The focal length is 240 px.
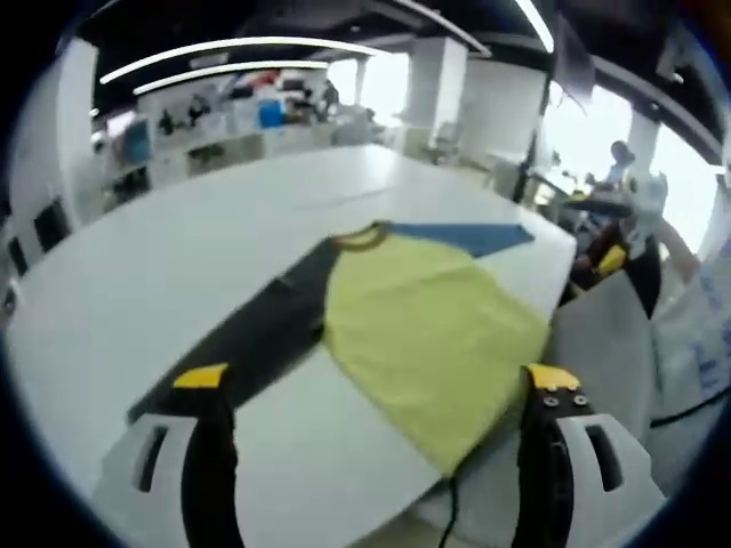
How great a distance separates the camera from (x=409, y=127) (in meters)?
3.299

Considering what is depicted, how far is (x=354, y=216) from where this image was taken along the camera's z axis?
1.869 feet

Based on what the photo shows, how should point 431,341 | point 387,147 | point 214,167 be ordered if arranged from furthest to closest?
point 214,167 → point 387,147 → point 431,341

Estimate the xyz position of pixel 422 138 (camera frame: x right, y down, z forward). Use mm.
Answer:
(803, -2176, 3653)

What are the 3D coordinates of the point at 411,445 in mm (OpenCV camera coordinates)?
(38, 184, 199)

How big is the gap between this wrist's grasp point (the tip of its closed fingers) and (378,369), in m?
0.161

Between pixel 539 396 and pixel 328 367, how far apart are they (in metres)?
0.241

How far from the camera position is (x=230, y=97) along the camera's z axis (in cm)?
379.6

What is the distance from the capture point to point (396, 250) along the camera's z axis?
0.467 m

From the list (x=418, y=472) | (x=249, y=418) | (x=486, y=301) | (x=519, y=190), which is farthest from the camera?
(x=519, y=190)

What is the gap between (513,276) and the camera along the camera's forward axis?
1.457 feet

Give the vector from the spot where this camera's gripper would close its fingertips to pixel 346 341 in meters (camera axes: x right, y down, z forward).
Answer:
(-0.032, 0.043, 0.171)

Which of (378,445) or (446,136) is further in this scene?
(446,136)

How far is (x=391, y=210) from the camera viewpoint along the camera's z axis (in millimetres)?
612

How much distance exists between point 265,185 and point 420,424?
29.50 inches

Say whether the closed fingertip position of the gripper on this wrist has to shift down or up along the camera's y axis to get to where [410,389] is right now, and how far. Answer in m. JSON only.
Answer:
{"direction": "down", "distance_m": 0.089}

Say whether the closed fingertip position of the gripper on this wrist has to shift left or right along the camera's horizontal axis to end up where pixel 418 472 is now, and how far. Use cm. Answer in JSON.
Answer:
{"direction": "right", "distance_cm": 4.6}

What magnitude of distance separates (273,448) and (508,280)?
47.7 centimetres

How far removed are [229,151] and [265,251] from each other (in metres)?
4.803

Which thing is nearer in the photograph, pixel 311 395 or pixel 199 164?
pixel 311 395

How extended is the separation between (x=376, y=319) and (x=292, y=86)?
5497 mm

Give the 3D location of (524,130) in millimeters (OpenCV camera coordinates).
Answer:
(2928, -2664, 3512)

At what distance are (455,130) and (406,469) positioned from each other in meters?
4.491

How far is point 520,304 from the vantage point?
37.3 cm

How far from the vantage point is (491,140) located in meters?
4.109

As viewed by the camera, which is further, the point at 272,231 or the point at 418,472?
the point at 272,231

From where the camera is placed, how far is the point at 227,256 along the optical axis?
40.4 cm
